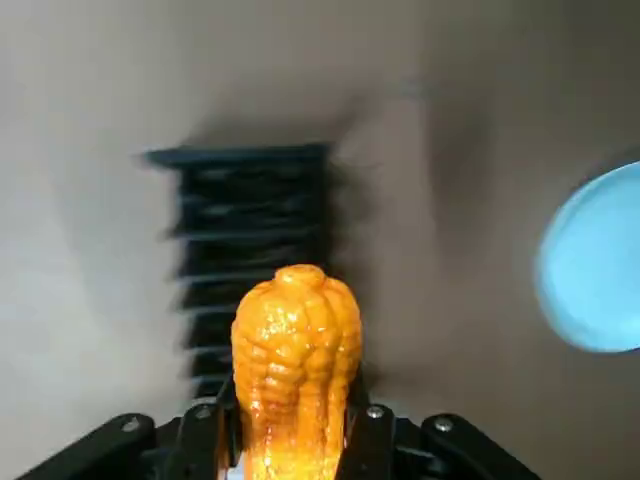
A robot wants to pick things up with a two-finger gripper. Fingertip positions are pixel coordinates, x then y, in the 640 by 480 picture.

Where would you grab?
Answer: [[239, 131], [243, 179]]

